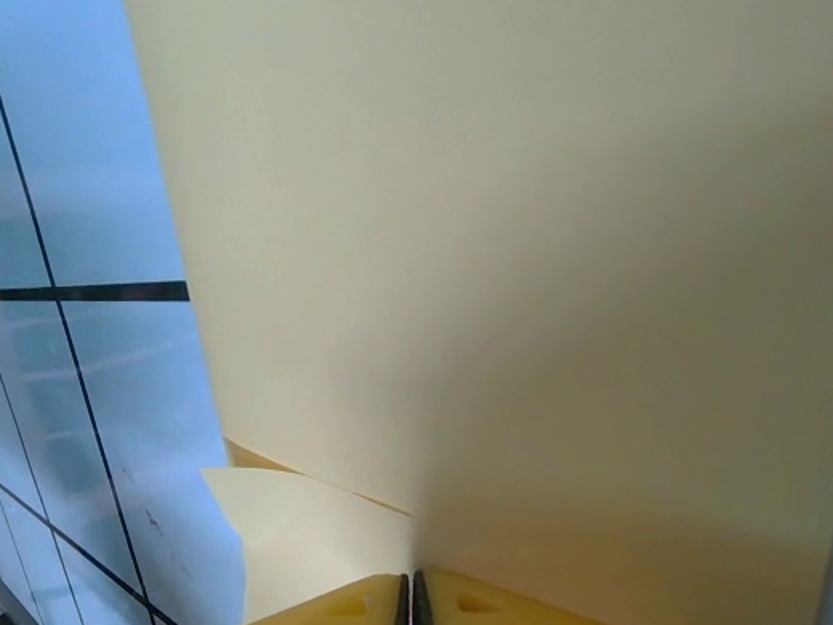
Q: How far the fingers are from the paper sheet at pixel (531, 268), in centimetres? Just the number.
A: 5.4
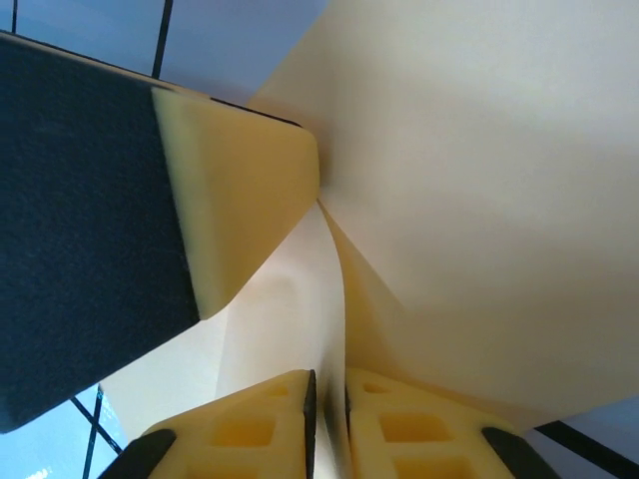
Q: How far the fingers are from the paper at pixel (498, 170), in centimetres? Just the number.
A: 6.1
